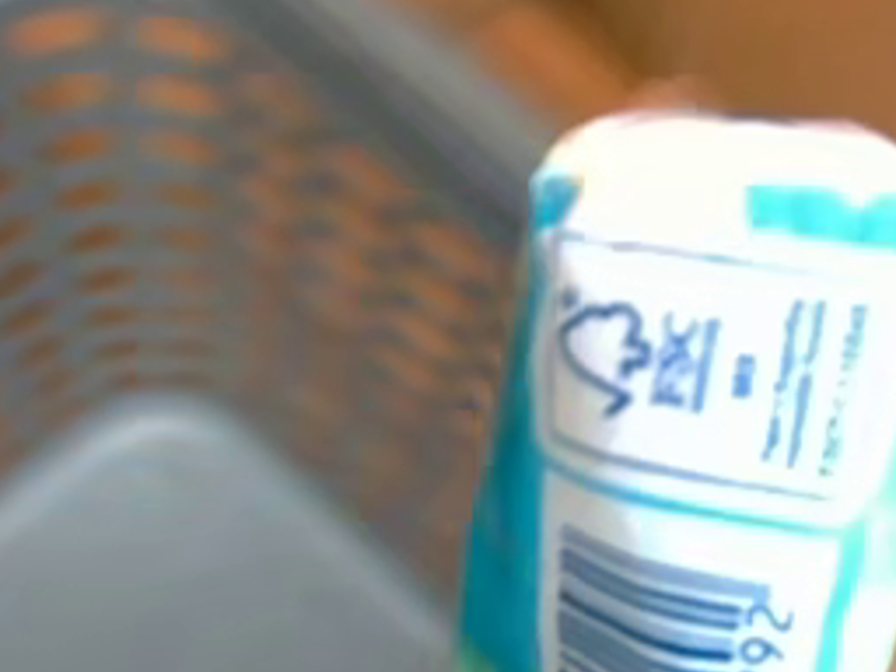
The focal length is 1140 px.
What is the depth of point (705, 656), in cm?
5.9
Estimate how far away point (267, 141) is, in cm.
34.8
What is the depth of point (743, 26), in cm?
67.5
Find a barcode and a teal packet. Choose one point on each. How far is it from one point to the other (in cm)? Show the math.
Barcode: pixel (649, 614), depth ≈ 5.9 cm
Teal packet: pixel (761, 292), depth ≈ 5.5 cm
Difference in the image plane ≈ 1.7 cm
Depth difference = 5.9 - 5.5 = 0.4 cm
Distance = √(difference in the image plane² + depth difference²) = √(1.7² + 0.4²) = 1.7 cm
